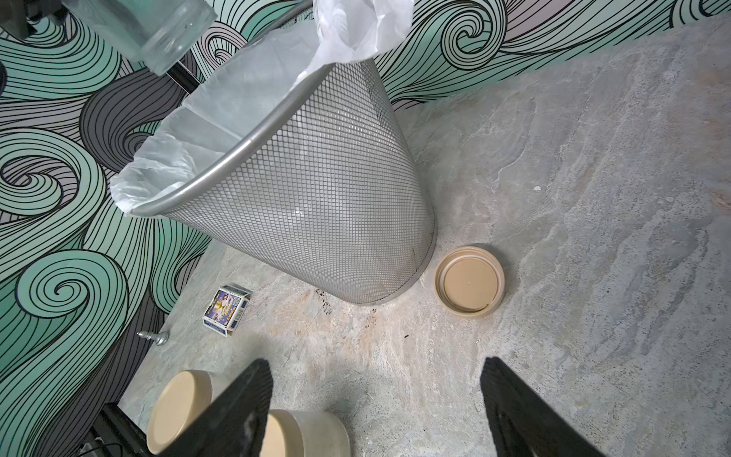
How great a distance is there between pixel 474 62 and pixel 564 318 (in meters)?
0.451

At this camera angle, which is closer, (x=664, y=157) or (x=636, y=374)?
(x=636, y=374)

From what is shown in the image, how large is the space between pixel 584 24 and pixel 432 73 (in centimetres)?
25.0

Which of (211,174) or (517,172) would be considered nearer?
(211,174)

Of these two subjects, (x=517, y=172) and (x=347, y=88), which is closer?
(x=347, y=88)

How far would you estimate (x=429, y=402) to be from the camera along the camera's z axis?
28.8 cm

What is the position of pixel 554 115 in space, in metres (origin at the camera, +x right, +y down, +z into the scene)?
(0.284, -0.160, 0.399)

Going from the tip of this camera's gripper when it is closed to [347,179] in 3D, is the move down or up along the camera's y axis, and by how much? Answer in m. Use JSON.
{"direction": "up", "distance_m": 0.086}

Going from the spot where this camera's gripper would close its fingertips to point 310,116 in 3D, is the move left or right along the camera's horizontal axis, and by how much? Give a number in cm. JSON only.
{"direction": "left", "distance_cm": 4.0}

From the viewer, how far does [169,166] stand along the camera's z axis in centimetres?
26.0

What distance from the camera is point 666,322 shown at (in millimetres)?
235

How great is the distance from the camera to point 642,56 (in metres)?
0.384

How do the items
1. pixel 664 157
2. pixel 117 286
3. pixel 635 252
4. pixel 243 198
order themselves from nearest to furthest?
1. pixel 243 198
2. pixel 635 252
3. pixel 664 157
4. pixel 117 286

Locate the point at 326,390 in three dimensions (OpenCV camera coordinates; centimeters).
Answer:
(-6.2, 20.7, 34.8)

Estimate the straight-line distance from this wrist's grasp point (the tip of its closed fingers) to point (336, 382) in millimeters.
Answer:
296

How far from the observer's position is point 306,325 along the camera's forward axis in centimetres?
41.7

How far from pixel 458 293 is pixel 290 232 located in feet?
0.735

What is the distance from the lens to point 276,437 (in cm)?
22.6

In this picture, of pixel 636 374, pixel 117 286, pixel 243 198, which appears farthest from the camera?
pixel 117 286

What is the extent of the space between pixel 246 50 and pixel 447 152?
0.336 meters

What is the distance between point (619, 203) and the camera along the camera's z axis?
11.76 inches

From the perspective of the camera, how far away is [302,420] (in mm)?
252

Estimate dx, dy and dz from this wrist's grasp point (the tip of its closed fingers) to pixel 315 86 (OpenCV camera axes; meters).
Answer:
(-0.035, -0.129, 0.058)

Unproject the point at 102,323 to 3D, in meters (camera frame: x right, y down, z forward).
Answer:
(-0.628, 0.210, 0.596)

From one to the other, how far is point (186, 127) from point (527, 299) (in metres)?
0.435

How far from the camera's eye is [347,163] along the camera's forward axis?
0.201 metres

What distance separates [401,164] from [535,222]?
0.202m
